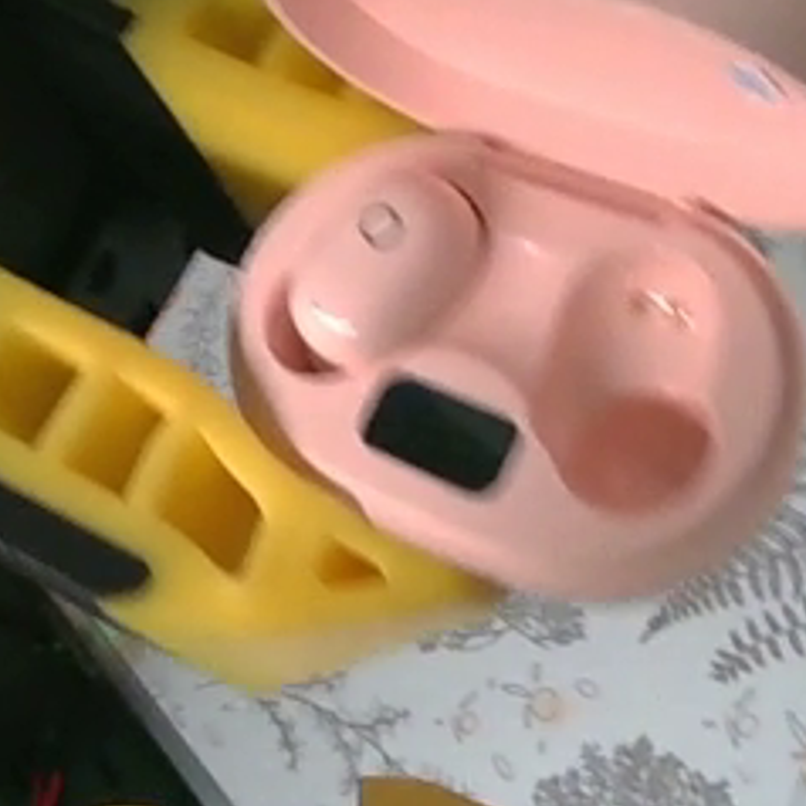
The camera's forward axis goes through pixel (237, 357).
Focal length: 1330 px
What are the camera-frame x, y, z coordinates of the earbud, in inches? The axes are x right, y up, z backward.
(0.6, 0.4, -5.1)

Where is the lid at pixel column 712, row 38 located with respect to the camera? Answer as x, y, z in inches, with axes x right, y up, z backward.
(1.3, 0.9, -3.7)

